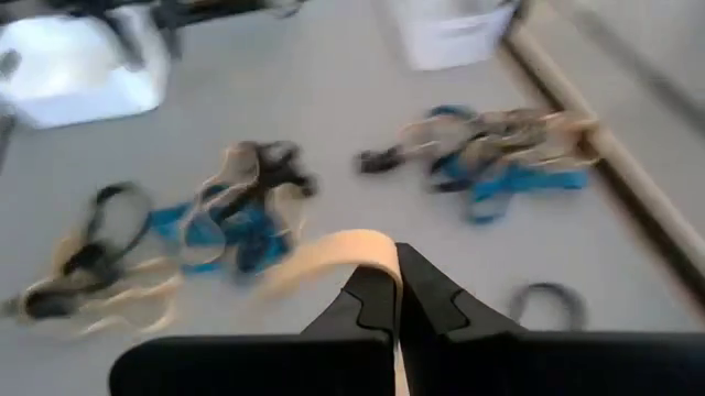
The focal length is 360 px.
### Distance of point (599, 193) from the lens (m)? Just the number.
0.399

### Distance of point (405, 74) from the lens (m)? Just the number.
0.524

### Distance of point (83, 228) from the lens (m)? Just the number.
0.414

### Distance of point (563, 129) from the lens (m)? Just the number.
0.417

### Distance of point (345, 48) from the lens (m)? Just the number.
0.564

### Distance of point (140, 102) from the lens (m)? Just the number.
0.492

